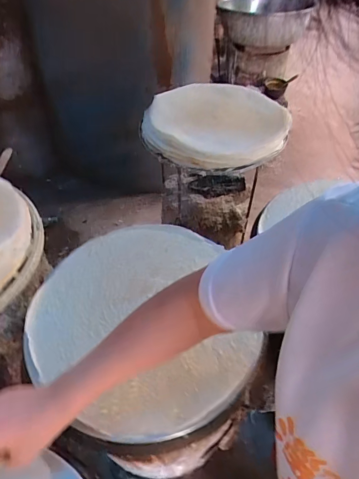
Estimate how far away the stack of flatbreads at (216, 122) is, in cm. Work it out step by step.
Edge pixels: (142, 119), (287, 137)
Actual span ≈ 37.8 cm
Span in pixels = √((287 - 142)² + (137 - 119)²) = 146 px
Focal length ≈ 360 px
Depth = focal length × actual span / span in pixels = 360 × 37.8 / 146 = 93.2 cm
